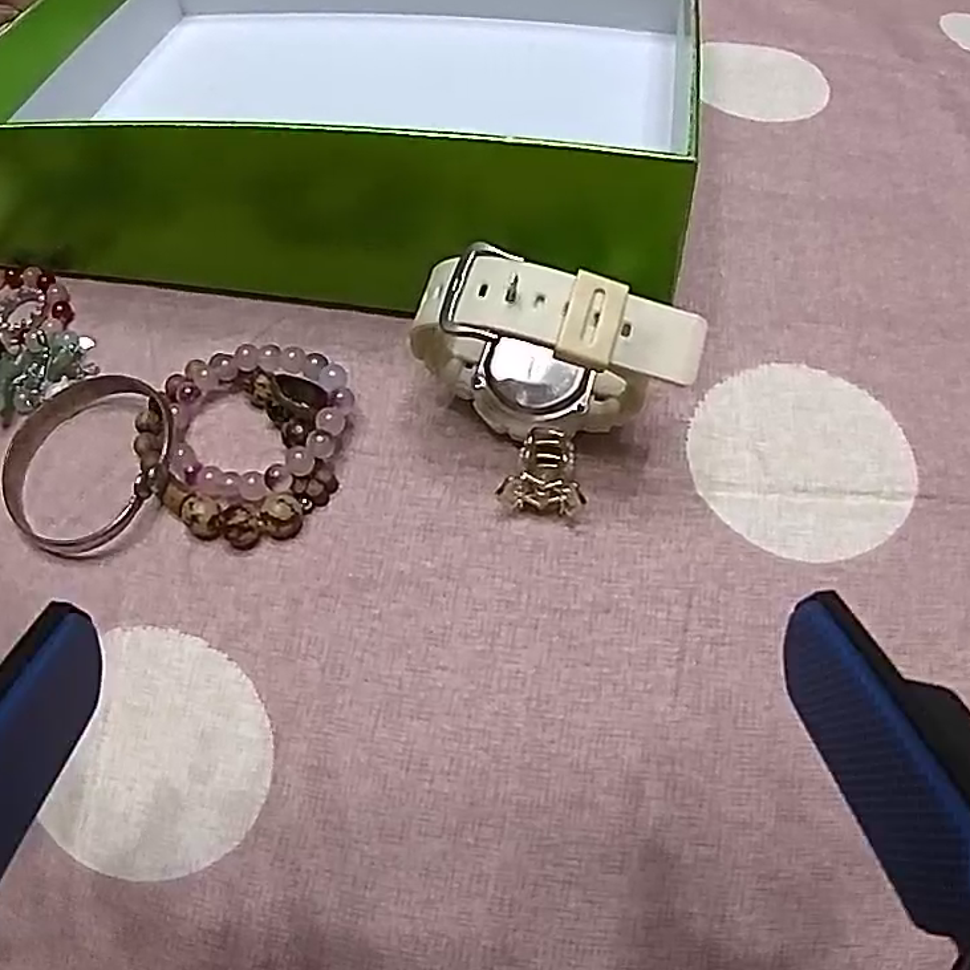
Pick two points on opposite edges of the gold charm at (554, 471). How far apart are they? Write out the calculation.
Actual span ≈ 2.3 cm
Edge pixels: (532, 515), (571, 439)
Span in pixels = √((571 − 532)² + (515 − 439)²) = 85 px
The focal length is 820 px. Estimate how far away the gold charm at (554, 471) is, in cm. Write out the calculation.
Depth = focal length × actual span / span in pixels = 820 × 2.3 / 85 = 22.2 cm
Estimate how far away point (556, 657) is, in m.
0.195
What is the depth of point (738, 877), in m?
0.155
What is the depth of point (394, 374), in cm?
25.3
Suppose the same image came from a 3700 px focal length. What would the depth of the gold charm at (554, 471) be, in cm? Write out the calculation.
Depth = focal length × actual span / span in pixels = 3700 × 2.3 / 85 = 100.1 cm
